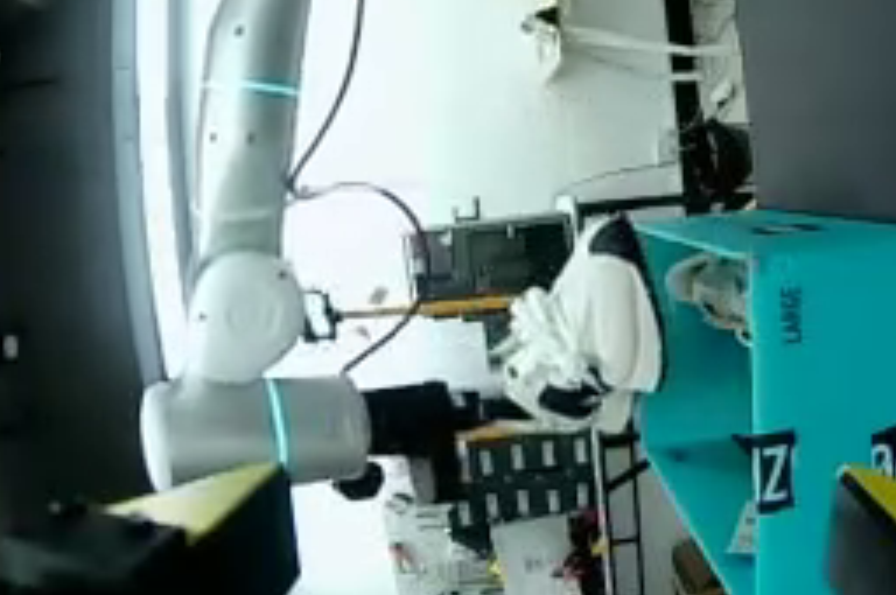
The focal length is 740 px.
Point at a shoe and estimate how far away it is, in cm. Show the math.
Location: (586, 351)
Endpoints: (550, 289), (651, 391)
Size in pixels = √((651 - 550)² + (391 - 289)²) = 144 px
True size ≈ 11.2 cm
Distance = focal length · true size / size in pixels = 740 · 11.2 / 144 = 57.6 cm
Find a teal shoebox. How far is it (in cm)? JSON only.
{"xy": [834, 379], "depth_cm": 46.0}
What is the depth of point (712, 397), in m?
0.86
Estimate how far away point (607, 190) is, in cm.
328.9
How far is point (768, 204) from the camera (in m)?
0.81
